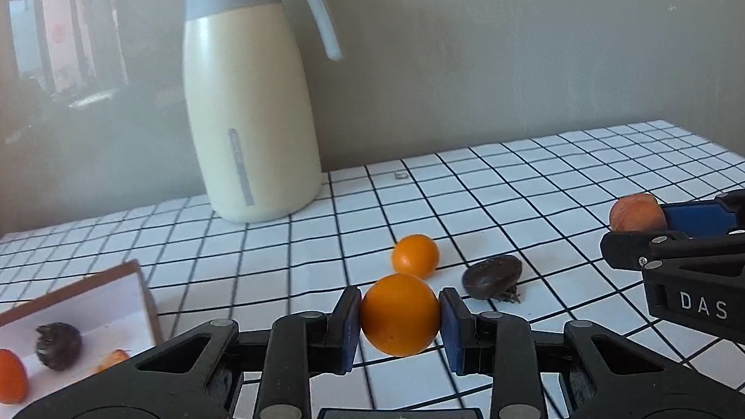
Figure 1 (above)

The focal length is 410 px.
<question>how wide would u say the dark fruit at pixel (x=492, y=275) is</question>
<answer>4cm</answer>
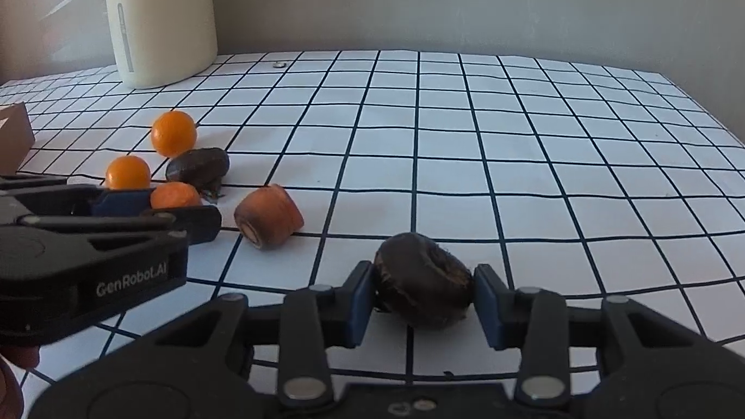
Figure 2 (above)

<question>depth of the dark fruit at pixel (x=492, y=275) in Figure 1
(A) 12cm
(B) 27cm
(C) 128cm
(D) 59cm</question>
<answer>B</answer>
